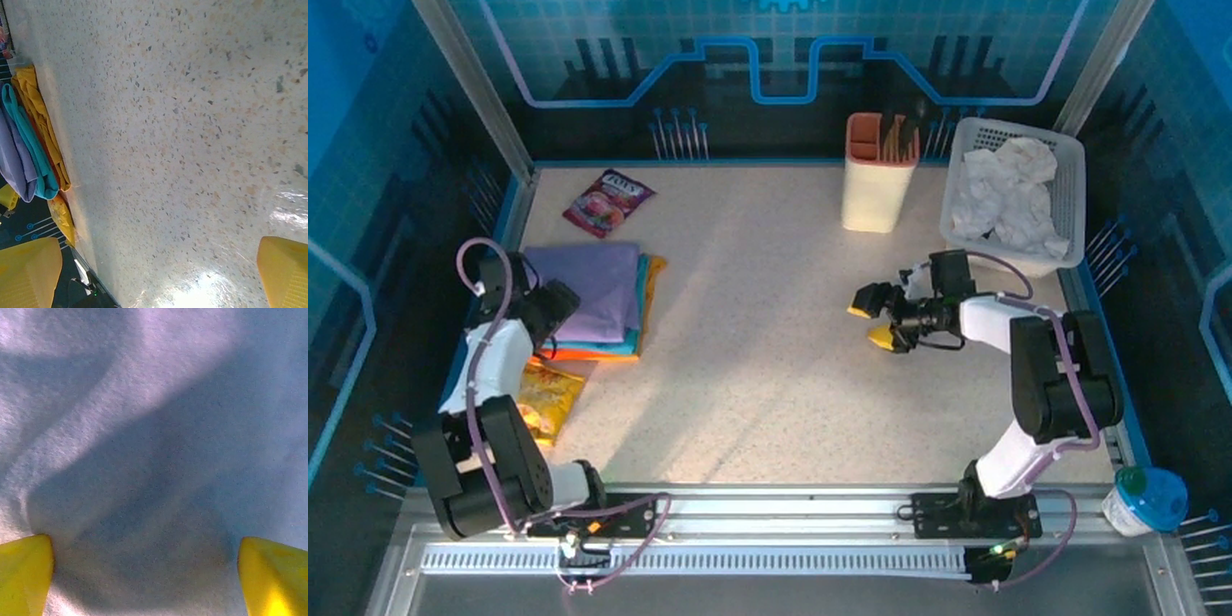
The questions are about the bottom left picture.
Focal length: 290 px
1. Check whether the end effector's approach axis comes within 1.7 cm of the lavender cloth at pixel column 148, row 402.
no
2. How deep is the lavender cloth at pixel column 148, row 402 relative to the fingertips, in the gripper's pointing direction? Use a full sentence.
Only counting the approach direction, the lavender cloth at pixel column 148, row 402 is forward of the fingertip plane by 29 mm.
